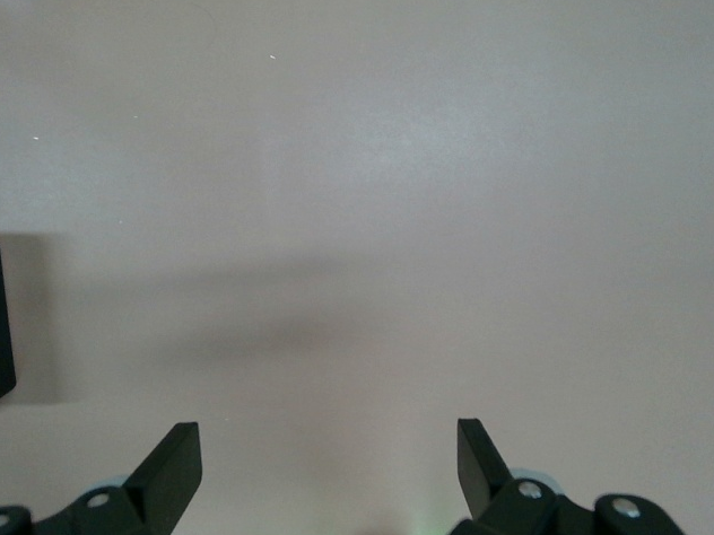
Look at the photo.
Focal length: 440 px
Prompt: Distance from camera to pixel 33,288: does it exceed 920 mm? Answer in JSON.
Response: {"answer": false}

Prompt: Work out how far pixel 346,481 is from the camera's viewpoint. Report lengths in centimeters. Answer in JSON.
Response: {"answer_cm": 67.0}

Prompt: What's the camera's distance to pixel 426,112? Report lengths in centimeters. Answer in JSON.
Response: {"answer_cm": 58.1}

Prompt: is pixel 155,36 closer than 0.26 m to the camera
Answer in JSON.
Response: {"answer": false}

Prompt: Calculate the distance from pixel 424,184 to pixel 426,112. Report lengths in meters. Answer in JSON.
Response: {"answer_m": 0.095}

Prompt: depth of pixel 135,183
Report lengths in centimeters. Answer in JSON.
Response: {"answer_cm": 59.7}

